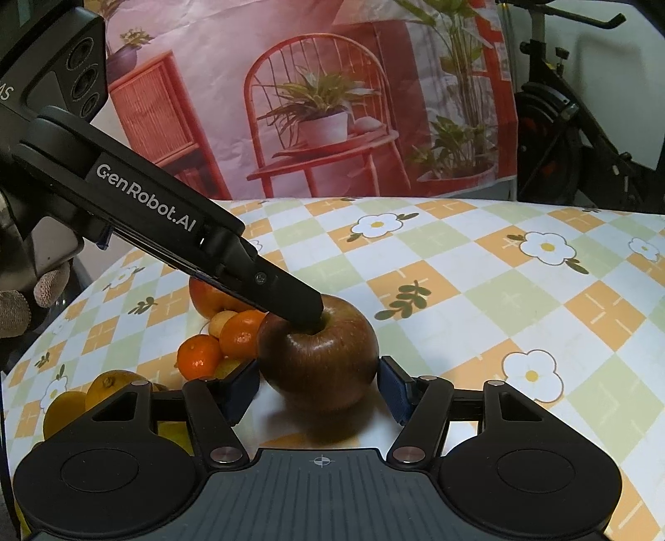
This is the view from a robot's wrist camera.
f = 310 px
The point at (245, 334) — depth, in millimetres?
It's 201 millimetres away.
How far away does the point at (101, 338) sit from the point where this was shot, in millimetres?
It's 308 millimetres away.
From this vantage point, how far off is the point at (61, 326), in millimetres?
Depth: 377 millimetres.
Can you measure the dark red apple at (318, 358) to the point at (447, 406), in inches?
2.2 inches or so.
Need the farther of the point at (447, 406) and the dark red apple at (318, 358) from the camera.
The dark red apple at (318, 358) is deeper.
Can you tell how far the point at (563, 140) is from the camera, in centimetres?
About 78.8 centimetres from the camera.
